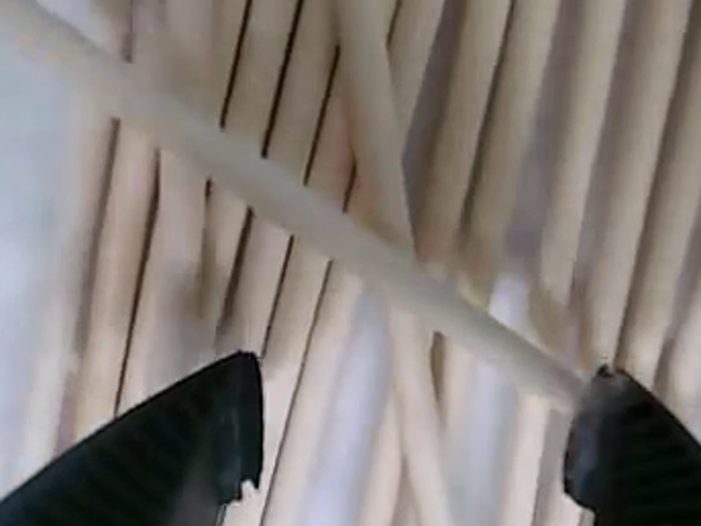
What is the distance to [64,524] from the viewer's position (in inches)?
3.71

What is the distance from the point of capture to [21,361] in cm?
14.2

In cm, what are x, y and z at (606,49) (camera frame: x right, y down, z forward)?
(3.8, -3.1, 13.9)

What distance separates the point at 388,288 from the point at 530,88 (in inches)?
1.45

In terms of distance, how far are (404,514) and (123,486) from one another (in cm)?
8.4

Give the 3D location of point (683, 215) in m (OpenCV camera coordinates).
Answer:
(0.054, -0.008, 0.158)

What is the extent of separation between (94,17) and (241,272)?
4.5 cm

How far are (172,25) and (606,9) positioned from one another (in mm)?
63

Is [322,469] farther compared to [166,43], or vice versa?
[322,469]

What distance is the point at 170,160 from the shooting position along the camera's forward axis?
128 millimetres

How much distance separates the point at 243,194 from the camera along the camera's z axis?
13.4cm

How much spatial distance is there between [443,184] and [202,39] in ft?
0.144

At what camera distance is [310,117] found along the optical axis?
5.18 inches

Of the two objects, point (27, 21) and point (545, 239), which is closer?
point (27, 21)

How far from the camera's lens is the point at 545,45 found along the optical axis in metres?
0.135

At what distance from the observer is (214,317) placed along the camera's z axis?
14.4 cm

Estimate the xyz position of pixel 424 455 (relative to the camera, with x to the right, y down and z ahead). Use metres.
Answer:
(0.013, 0.033, 0.163)

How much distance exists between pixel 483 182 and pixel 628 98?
1.02 inches

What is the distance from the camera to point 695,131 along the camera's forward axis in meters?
0.151

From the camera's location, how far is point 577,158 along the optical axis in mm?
147
